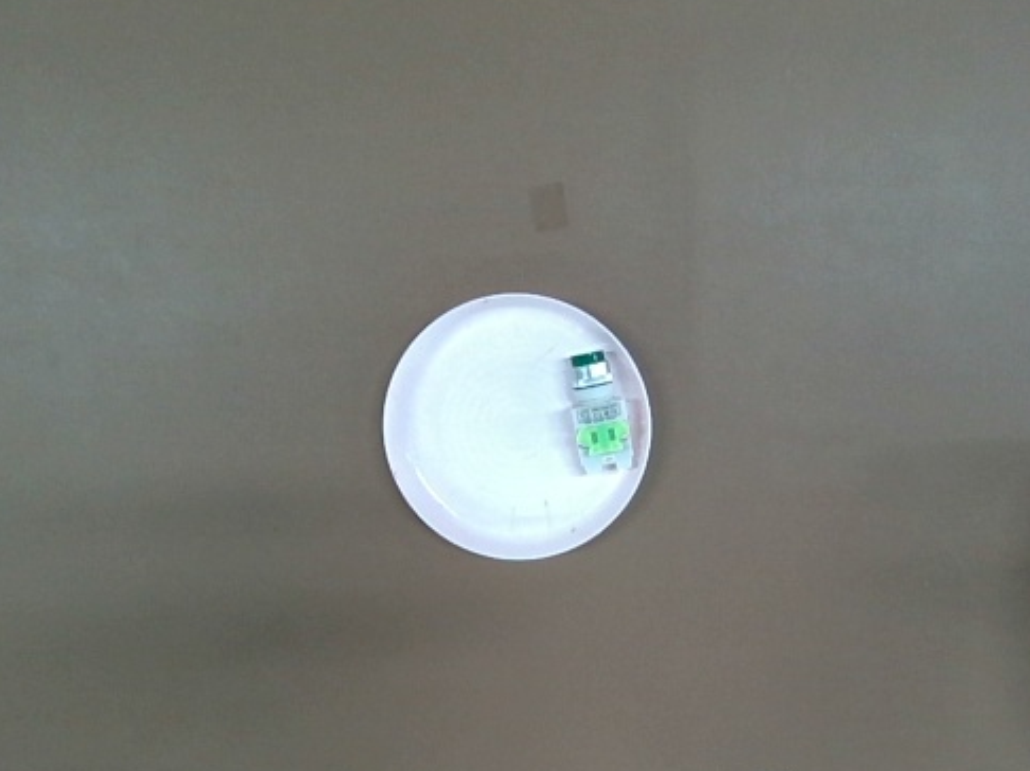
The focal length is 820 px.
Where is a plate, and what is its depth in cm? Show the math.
Location: (480, 433)
Edge pixels: (384, 426), (651, 426)
Apparent size = 651 - 384 = 267 px
True size ≈ 18.7 cm
Depth = focal length × true size / apparent size = 820 × 18.7 / 267 = 57.4 cm
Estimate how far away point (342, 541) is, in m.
0.598
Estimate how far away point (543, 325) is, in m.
0.567
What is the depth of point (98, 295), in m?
0.566
